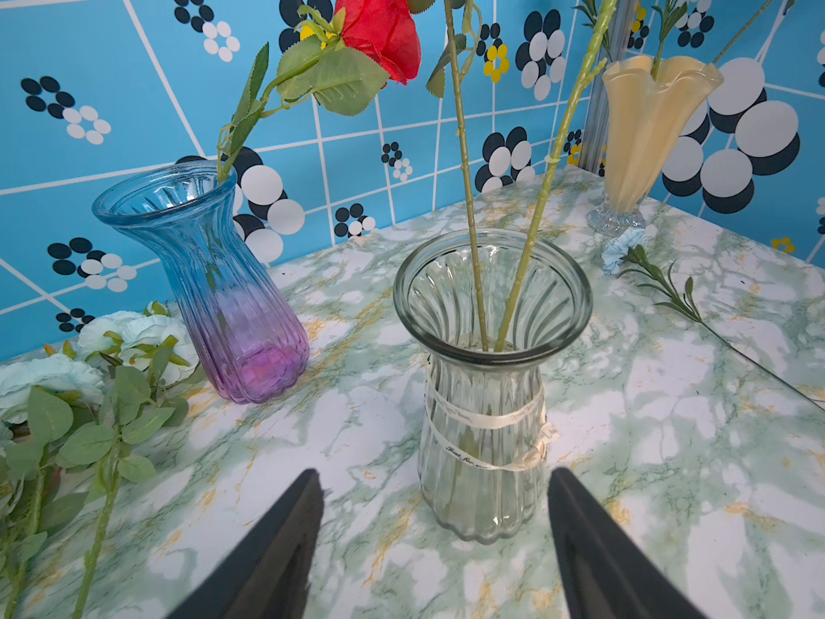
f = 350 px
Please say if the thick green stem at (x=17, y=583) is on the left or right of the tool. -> left
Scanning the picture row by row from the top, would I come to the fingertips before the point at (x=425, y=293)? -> no
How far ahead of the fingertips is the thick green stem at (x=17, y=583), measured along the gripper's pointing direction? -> 8.5 centimetres
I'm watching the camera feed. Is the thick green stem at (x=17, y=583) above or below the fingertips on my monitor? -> below
